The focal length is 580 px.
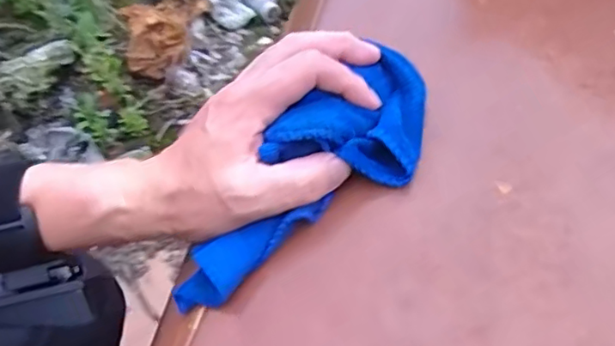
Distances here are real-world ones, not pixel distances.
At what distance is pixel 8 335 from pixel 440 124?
37.5cm

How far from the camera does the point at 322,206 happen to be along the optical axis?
312mm

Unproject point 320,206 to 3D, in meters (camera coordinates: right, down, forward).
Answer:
(0.007, 0.018, 0.311)

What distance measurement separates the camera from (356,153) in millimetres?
310

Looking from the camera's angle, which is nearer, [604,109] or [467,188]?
[467,188]

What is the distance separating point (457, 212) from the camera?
30.5cm

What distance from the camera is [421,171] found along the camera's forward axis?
31.9 cm

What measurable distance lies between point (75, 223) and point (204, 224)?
0.070 m

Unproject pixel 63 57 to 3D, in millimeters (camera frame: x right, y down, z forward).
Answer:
(-462, -217, 1104)

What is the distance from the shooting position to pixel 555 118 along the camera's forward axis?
349mm

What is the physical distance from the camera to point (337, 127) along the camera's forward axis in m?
0.304

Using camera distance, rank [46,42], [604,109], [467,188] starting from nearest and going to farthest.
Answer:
[467,188] < [604,109] < [46,42]

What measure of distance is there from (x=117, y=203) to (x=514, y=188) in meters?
0.213

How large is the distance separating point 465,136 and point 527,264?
83 mm

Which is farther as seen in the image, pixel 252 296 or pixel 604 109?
pixel 604 109

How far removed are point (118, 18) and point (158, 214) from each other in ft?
3.249

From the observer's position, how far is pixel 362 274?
28.6 centimetres

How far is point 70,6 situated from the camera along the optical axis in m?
1.205

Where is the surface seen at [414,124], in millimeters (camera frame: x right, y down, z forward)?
(60, -27, 326)

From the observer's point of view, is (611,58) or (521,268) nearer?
(521,268)

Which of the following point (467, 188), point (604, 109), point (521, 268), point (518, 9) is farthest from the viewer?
point (518, 9)

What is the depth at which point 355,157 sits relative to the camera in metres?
0.309

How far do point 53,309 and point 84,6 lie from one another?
0.987 meters
